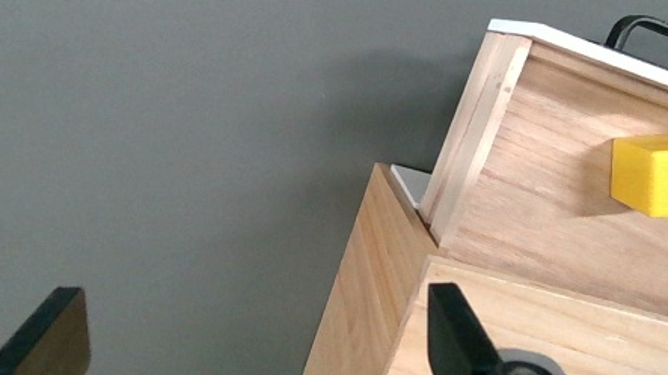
<question>How much more forward travel do the fingers need to be level with the yellow block at pixel 662,172? (Unit: cm)</question>
<answer>24.1 cm.</answer>
<question>You're trying to reach the yellow block at pixel 662,172. Move left or right?</question>
<answer>Right.</answer>
